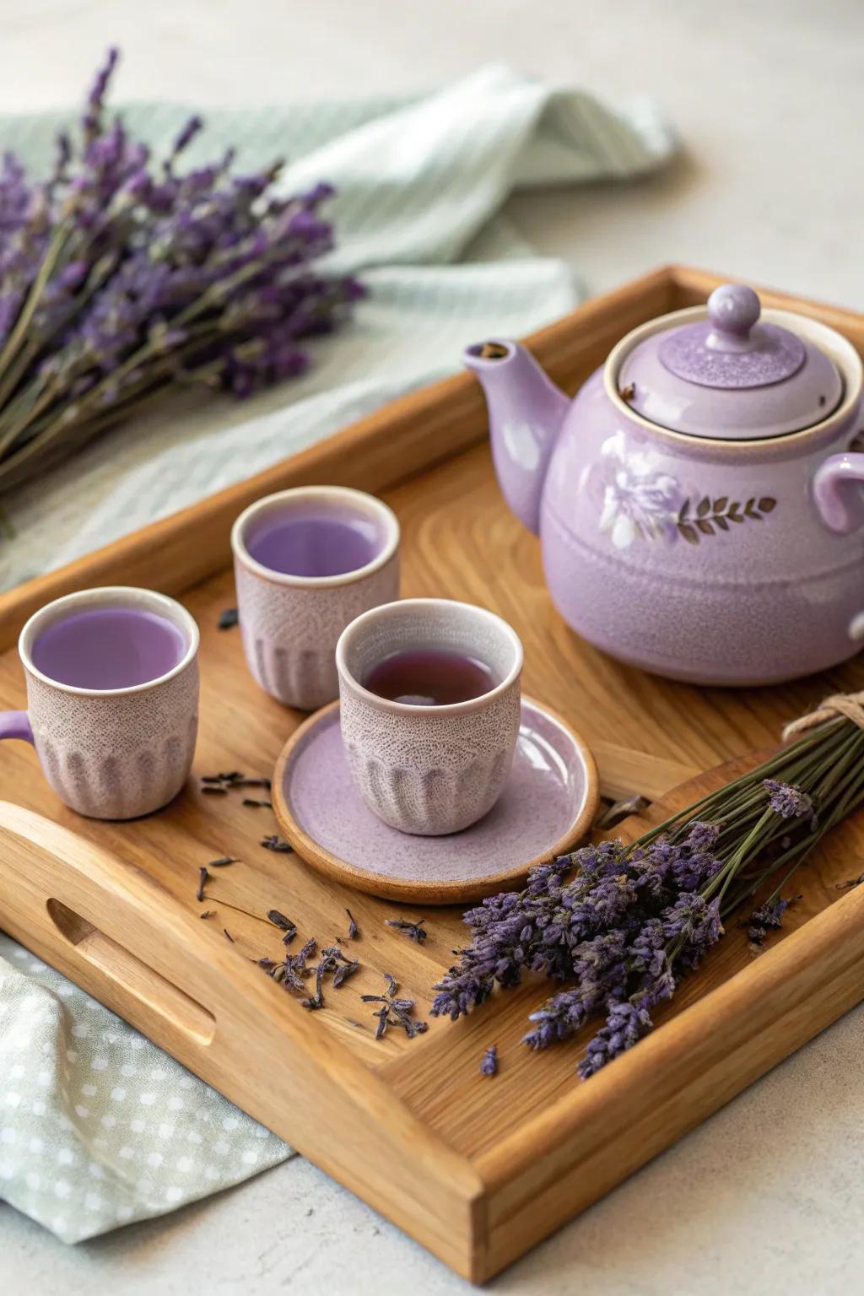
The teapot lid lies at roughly 102cm from the camera.
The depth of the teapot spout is 109cm.
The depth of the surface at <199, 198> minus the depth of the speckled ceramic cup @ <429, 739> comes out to 43cm.
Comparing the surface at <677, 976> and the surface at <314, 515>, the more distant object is the surface at <314, 515>.
